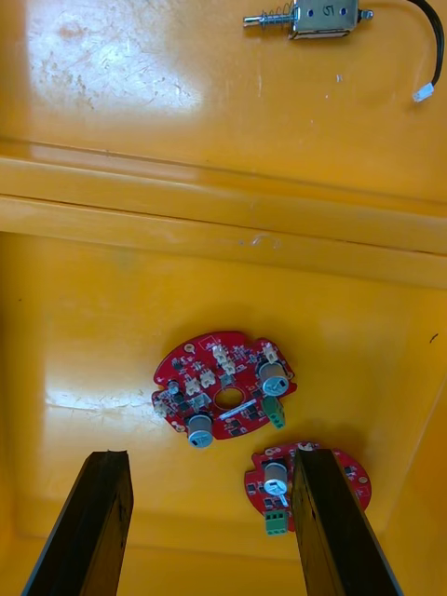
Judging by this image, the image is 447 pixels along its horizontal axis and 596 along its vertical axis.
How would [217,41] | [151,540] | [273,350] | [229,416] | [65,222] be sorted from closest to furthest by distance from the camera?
[65,222]
[217,41]
[273,350]
[229,416]
[151,540]

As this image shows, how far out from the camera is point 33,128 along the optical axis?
199 mm

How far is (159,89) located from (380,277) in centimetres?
14.7

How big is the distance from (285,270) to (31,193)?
143 millimetres

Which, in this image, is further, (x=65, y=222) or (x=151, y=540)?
(x=151, y=540)

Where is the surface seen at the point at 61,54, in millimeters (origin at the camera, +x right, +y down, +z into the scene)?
(-79, -122, 187)

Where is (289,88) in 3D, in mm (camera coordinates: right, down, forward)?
(39, -106, 192)

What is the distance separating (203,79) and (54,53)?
0.078m

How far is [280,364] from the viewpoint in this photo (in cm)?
23.2

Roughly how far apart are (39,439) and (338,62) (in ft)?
1.023

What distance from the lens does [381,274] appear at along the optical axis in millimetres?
159

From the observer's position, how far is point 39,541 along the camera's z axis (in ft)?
1.006

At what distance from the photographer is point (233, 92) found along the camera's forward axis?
193mm

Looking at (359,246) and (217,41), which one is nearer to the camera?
(359,246)

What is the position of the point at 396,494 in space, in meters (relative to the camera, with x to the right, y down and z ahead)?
(0.143, 0.162, 0.284)

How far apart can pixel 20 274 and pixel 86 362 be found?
0.233 ft

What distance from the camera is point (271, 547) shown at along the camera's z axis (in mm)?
305

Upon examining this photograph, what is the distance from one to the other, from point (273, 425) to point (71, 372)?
14.7cm

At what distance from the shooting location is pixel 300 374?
9.78 inches

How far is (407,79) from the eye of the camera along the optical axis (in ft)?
0.623

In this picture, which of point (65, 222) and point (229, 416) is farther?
point (229, 416)

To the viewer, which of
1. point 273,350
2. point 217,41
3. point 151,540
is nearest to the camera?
point 217,41

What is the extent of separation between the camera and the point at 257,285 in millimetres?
227
